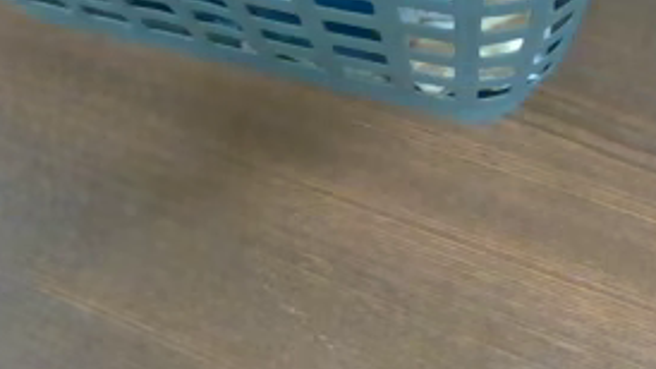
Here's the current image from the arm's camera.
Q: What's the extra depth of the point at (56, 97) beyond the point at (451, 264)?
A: 7.7 cm
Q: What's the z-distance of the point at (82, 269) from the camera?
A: 42.2 cm
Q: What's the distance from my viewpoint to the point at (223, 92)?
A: 45.0 cm
